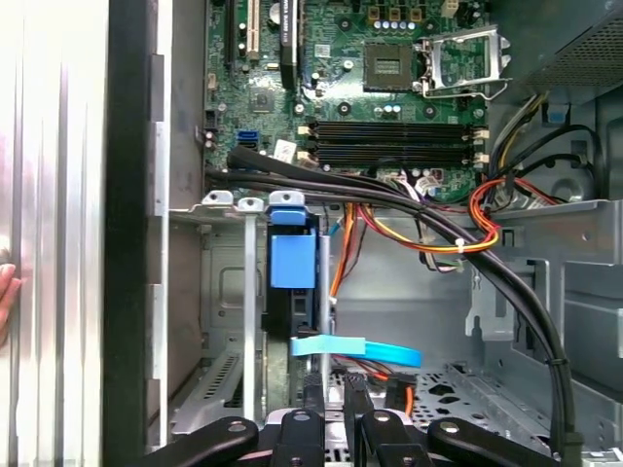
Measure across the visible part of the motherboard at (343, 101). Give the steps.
Physical size ≈ 24.6 cm
Endpoints: (205, 101), (485, 101)
Size in pixels = 485 - 205 = 280 px
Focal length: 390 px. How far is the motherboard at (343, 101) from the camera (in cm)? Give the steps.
Depth = focal length · physical size / size in pixels = 390 · 24.6 / 280 = 34.3 cm
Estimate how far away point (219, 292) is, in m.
0.346
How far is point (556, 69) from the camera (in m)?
0.283
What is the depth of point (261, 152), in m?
0.325
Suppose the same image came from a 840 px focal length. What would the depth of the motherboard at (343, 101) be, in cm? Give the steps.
Depth = focal length · physical size / size in pixels = 840 · 24.6 / 280 = 73.8 cm
